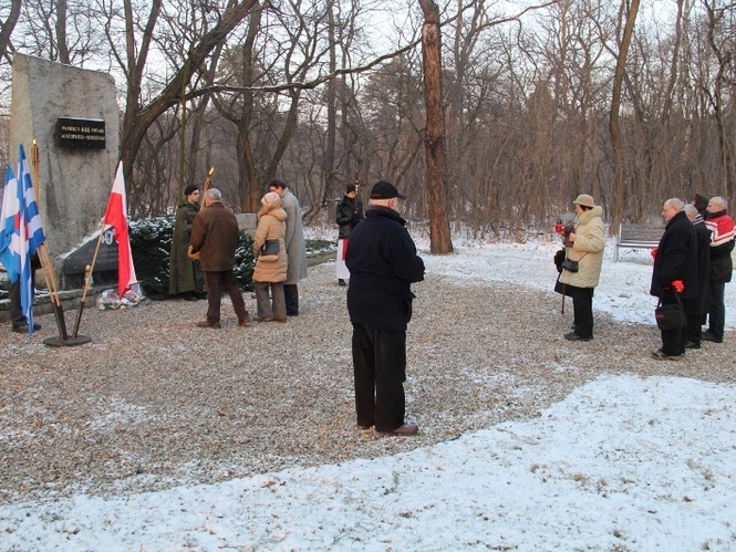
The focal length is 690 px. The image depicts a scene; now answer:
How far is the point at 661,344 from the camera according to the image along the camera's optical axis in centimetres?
762

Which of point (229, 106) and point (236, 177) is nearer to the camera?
point (229, 106)

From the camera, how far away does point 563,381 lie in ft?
20.3

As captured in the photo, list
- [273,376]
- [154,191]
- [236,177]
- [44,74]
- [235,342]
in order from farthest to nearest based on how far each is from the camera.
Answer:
[236,177] → [154,191] → [44,74] → [235,342] → [273,376]

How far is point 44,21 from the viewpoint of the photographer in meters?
21.8

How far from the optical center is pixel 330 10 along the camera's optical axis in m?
21.2

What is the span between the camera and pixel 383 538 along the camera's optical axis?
343 centimetres

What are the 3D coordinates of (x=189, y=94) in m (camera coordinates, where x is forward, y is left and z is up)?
(14.20, 3.62, 3.69)

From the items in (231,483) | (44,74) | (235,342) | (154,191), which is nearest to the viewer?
(231,483)

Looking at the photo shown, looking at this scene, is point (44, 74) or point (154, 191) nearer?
point (44, 74)

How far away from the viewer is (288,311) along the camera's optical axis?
9258 millimetres

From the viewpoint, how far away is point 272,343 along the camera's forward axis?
7.63m

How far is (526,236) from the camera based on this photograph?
21.0m

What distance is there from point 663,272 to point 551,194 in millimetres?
16345

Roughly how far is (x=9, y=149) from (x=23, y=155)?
10.4ft

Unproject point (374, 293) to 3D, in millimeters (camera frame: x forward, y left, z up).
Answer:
(4614, -45, -118)

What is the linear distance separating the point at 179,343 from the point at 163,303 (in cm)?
261

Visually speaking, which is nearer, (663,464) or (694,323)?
(663,464)

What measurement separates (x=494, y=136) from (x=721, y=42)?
25.0 ft

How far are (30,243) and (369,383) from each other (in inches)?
169

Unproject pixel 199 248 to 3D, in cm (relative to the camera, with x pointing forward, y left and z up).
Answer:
(826, 199, 33)

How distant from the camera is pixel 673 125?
23.8m

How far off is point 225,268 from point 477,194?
558 inches
